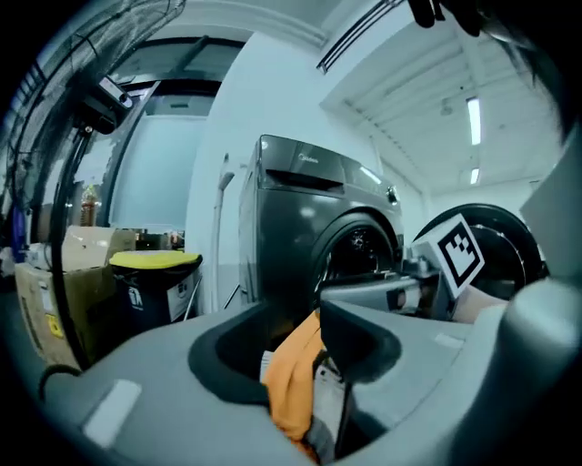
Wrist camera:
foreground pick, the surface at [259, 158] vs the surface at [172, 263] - the surface at [259, 158]
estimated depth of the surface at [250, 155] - 945 millimetres
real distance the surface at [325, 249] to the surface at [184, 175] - 1387 millimetres
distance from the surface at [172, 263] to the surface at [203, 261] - 278 millimetres
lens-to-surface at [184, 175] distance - 990 millimetres
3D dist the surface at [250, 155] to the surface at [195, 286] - 980 millimetres
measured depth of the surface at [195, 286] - 663 millimetres
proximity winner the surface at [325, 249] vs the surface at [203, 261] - the surface at [325, 249]
